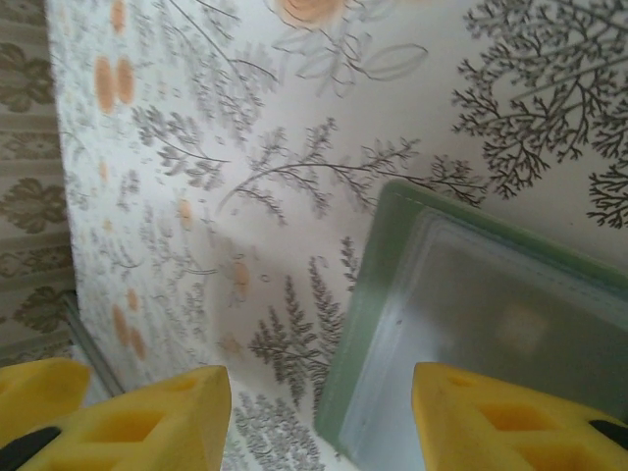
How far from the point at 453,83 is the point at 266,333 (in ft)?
0.42

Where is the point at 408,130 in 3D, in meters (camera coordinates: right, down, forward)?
(0.026, -0.030, 0.108)

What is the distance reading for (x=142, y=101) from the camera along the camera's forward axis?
0.760ft

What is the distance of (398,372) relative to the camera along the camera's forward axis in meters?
0.11

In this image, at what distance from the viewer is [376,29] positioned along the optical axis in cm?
11.0

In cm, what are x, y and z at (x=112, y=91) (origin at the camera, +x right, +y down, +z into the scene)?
(-14.3, -10.0, 26.5)

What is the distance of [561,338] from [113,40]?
292mm

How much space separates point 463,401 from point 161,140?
21.0 centimetres

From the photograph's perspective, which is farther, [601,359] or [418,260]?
[418,260]

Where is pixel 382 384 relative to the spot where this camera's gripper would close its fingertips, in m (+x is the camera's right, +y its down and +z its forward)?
(0.019, 0.011, 0.026)

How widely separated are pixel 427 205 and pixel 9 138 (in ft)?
1.63

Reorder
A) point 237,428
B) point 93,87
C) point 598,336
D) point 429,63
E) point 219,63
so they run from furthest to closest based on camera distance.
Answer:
point 93,87 → point 237,428 → point 219,63 → point 429,63 → point 598,336

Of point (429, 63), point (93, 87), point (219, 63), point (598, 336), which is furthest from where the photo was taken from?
point (93, 87)

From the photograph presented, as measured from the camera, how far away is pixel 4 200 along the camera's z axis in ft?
1.42

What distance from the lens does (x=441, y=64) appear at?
99mm

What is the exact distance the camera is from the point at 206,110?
182 mm

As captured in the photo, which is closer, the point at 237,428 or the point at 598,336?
the point at 598,336

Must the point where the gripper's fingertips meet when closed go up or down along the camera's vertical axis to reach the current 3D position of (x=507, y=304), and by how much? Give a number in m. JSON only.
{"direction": "up", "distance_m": 0.020}

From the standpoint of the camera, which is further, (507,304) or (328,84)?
(328,84)

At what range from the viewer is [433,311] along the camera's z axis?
10.2cm

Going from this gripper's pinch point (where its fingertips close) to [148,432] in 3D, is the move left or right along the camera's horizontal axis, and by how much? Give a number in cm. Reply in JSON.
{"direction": "left", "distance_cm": 3.3}

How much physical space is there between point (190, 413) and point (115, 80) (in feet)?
0.85

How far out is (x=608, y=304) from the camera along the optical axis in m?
0.07

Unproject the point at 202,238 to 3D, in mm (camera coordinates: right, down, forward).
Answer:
(-61, 2, 205)

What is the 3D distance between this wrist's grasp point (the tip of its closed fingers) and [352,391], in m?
0.04

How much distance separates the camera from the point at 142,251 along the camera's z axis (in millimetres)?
271

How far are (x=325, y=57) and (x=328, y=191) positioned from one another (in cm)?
4.4
